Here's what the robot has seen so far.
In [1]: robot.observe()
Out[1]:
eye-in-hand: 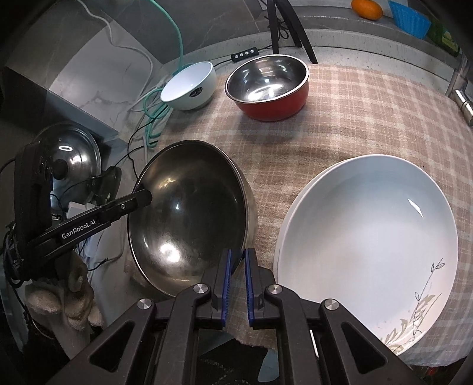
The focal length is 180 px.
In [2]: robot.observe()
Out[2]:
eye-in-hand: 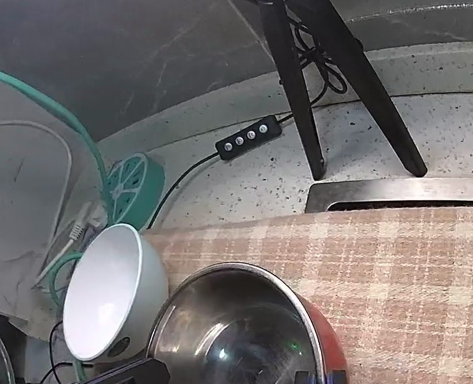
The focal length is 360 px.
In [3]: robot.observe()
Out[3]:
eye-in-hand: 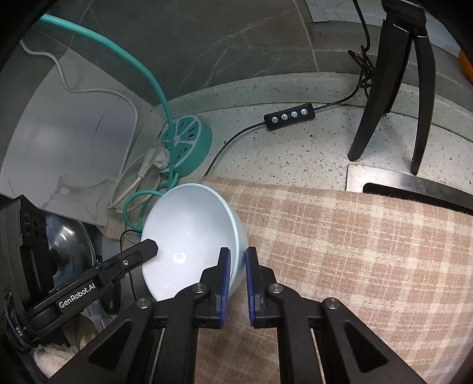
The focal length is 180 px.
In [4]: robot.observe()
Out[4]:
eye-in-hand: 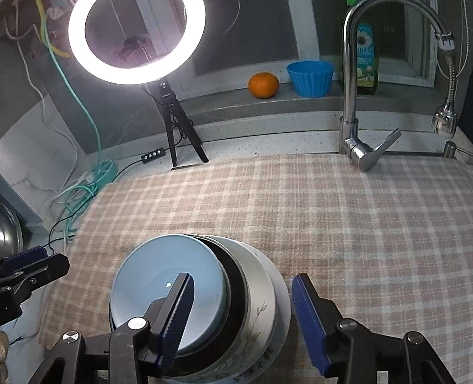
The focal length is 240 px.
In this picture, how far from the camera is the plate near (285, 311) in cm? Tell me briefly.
22.9 cm.
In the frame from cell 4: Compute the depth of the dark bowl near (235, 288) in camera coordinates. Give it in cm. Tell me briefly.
Somewhere near 18.3 cm.
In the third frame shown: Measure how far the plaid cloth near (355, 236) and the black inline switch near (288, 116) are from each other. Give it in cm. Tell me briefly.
About 16.9 cm apart.
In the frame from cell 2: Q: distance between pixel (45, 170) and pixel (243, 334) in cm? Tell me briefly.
~45.6 cm
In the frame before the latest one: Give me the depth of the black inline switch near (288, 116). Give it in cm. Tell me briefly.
Approximately 21.4 cm.
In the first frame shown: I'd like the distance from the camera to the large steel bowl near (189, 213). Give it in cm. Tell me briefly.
Roughly 19.3 cm from the viewpoint.
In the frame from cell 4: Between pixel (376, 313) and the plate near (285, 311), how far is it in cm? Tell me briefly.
11.7 cm or so.
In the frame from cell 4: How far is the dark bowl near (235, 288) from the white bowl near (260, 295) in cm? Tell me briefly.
~7.1 cm
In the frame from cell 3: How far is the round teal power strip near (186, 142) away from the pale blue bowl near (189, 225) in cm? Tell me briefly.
Around 15.6 cm, point to point.
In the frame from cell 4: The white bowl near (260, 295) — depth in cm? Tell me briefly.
24.0 cm, roughly.
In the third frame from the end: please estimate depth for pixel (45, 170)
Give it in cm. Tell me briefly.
Its depth is about 49.6 cm.
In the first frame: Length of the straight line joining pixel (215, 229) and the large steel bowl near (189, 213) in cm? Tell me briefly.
About 3.6 cm.
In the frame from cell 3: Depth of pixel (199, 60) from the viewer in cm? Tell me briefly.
Its depth is about 20.3 cm.
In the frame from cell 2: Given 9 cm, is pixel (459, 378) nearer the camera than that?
No
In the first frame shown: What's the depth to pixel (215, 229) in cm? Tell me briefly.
It's about 17.9 cm away.
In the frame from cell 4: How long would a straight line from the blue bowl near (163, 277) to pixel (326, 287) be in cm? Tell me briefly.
Around 19.4 cm.
